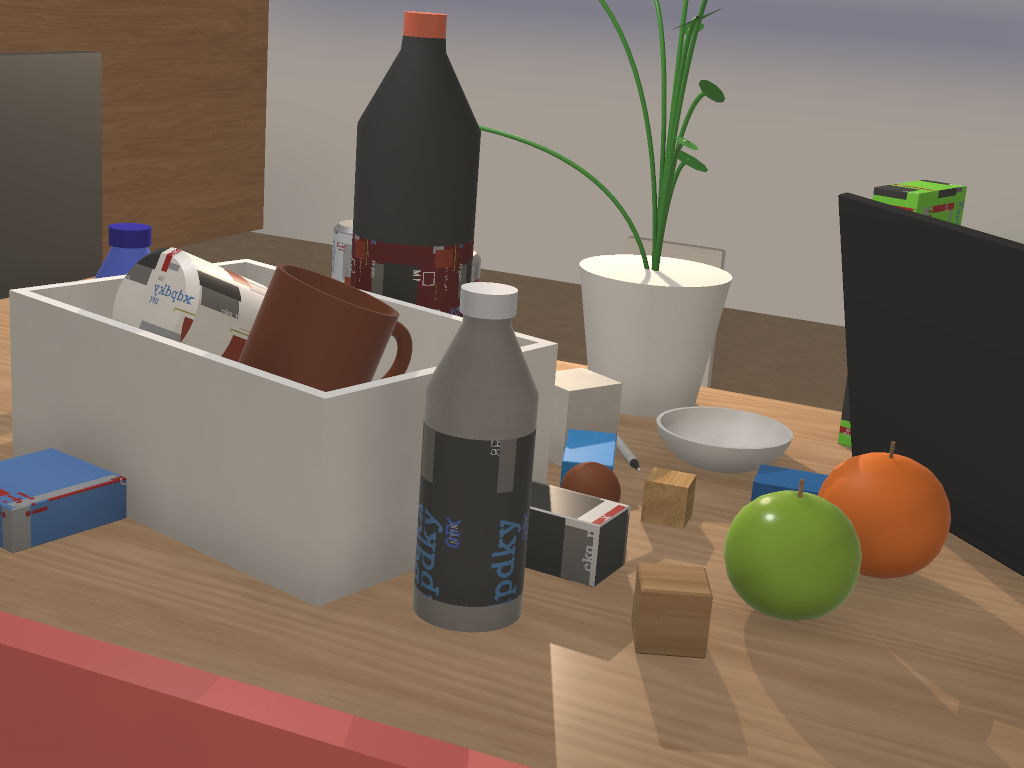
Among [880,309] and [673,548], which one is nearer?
[673,548]

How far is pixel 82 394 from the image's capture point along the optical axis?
2.965 ft

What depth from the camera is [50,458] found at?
0.907 metres

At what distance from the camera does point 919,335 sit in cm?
95.1

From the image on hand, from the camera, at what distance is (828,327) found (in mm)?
5446

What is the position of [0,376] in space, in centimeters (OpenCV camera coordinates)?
(-41.2, -0.6, 115.9)

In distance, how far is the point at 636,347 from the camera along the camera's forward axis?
1.157 metres

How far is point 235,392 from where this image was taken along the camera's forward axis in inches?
31.70

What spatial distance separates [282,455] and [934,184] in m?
0.607

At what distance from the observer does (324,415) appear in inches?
29.95

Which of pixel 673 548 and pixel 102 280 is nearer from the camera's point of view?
pixel 673 548

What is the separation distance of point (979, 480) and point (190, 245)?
213.72 inches

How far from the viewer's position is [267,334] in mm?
845

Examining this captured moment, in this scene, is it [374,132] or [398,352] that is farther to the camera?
[374,132]

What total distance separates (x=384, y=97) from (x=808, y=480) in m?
0.395

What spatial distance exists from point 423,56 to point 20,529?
41.5 cm

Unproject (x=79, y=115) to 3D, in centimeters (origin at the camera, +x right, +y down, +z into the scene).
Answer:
(-43.9, -27.3, 146.0)
